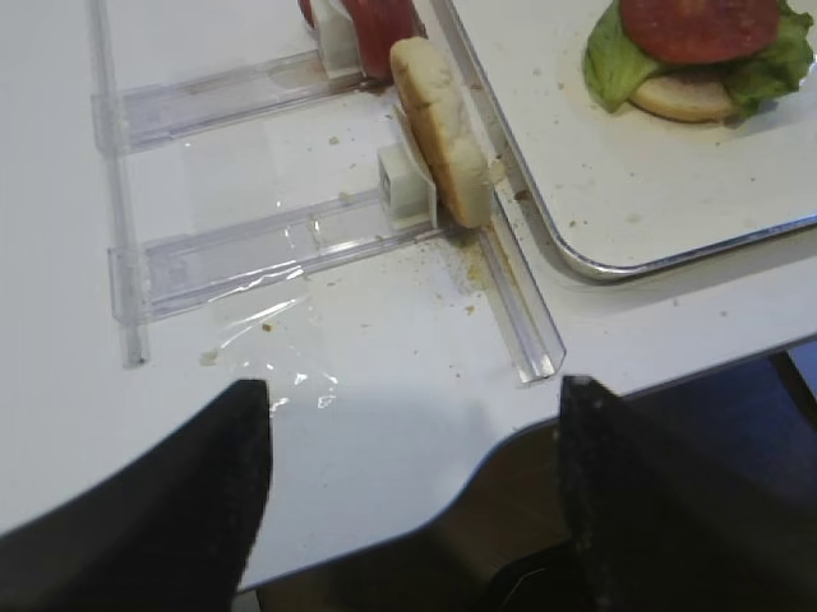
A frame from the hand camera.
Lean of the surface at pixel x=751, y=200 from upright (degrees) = 90
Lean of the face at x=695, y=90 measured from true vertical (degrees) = 83
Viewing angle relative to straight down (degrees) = 24
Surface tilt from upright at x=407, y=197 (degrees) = 2
